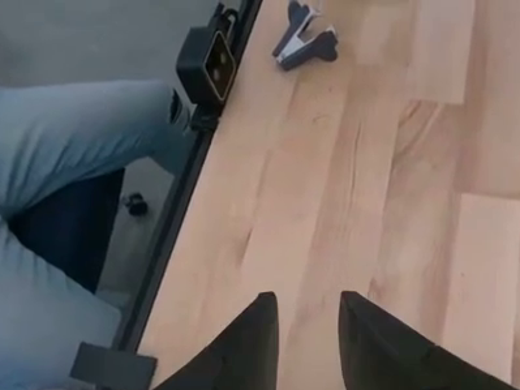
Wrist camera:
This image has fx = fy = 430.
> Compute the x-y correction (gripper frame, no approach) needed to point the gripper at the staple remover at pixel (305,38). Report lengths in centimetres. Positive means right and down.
(2.0, -8.8)
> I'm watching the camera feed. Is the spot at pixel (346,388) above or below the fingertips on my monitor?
below
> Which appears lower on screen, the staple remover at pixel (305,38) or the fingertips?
the fingertips
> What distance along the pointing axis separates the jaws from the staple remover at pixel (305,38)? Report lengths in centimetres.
30.8
